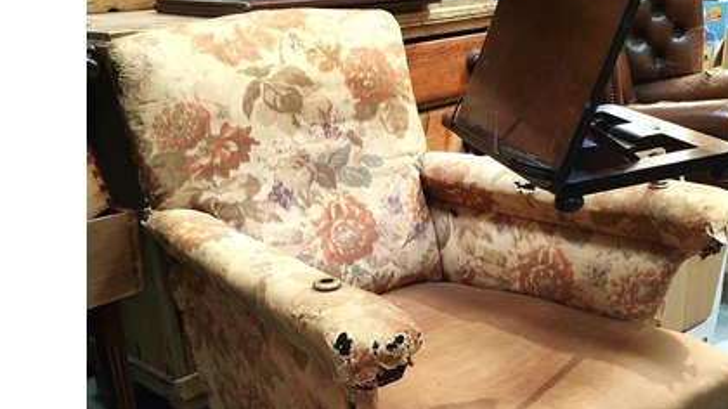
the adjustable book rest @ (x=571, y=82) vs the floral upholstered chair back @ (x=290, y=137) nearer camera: The adjustable book rest.
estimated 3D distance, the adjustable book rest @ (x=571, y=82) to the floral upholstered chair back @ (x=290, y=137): 0.58 metres.
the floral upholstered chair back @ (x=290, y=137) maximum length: 0.62 metres.
